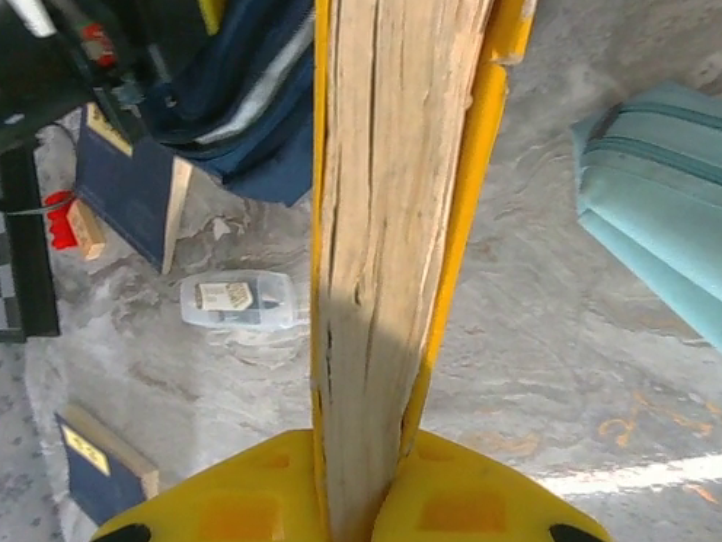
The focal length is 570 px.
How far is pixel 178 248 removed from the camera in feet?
1.689

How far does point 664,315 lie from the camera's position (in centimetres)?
27.1

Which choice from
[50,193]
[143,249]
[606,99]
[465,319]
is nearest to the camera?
[606,99]

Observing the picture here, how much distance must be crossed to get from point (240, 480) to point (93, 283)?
623 mm

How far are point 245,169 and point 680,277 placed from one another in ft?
0.763

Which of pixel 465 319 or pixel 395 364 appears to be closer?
pixel 395 364

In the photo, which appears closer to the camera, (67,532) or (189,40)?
(189,40)

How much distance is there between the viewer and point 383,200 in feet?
0.203

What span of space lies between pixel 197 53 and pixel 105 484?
538 millimetres

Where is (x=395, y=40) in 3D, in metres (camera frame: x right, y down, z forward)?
(0.003, -0.023, 0.057)

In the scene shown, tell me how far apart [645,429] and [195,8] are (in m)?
0.303

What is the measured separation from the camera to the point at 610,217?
23.2 centimetres

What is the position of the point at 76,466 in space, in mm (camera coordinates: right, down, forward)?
(-347, 238, 687)

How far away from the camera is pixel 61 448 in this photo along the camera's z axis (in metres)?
0.745

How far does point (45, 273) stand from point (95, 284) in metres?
0.115

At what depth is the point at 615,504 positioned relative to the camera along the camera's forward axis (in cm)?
29.9

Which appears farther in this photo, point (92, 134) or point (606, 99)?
point (92, 134)

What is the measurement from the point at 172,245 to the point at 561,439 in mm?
365

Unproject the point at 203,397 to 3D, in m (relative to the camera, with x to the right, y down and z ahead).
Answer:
(-0.145, 0.115, 0.521)

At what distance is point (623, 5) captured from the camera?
0.262 meters

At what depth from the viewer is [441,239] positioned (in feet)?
0.211

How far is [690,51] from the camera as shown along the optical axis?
0.815ft

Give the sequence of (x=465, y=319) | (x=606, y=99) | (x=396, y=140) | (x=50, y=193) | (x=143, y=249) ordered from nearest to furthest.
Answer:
1. (x=396, y=140)
2. (x=606, y=99)
3. (x=465, y=319)
4. (x=143, y=249)
5. (x=50, y=193)
